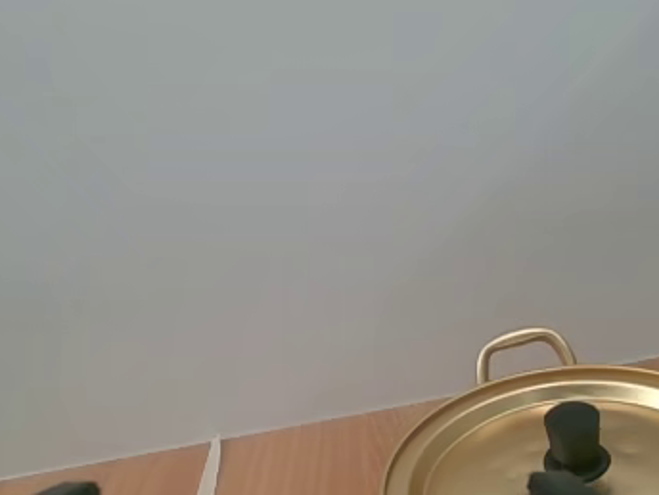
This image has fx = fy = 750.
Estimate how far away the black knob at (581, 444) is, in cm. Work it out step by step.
Real size ~ 2.1 cm
Edges: (548, 444), (600, 444)
Size in pixels = 600 - 548 = 52 px
Distance from the camera = focal length * real size / size in pixels = 750 * 2.1 / 52 = 30.3 cm
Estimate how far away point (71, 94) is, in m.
0.42
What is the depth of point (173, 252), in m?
0.47
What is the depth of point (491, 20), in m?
0.42
